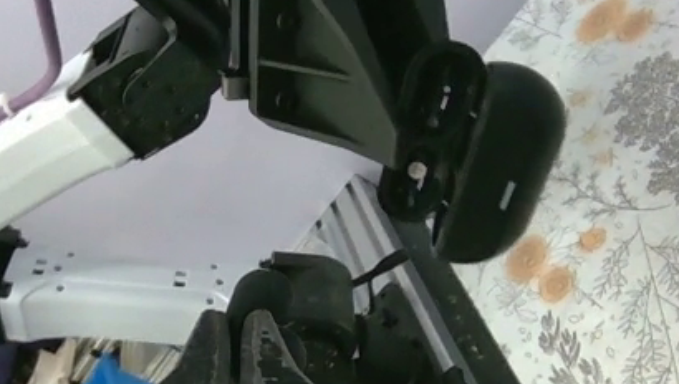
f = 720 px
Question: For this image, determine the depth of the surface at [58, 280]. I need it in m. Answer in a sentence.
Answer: In this image, the depth of the surface at [58, 280] is roughly 0.493 metres.

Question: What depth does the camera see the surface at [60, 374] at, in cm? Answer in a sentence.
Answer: From where the picture was taken, the surface at [60, 374] is about 135.9 centimetres away.

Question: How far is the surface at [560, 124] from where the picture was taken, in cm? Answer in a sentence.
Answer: Looking through the camera, the surface at [560, 124] is about 21.0 centimetres away.

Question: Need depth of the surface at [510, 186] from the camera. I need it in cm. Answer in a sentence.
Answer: Along the camera's viewing axis, the surface at [510, 186] is 21.7 centimetres out.

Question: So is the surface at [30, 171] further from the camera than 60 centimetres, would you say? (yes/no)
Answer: no

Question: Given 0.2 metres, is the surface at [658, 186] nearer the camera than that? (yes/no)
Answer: no

